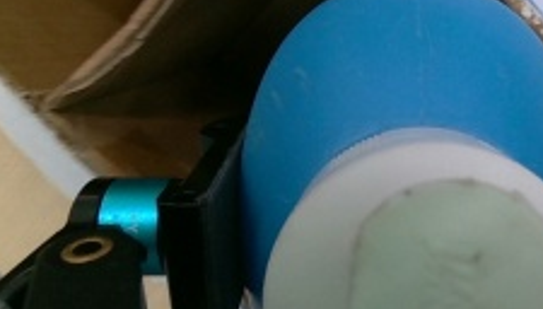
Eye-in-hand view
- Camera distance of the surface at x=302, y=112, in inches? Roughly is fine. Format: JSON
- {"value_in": 3}
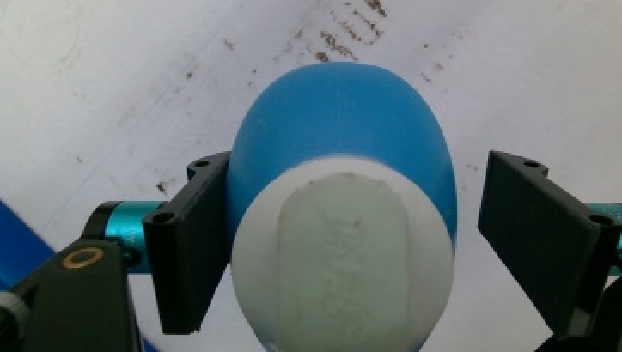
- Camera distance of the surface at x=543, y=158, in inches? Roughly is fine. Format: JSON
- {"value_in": 9}
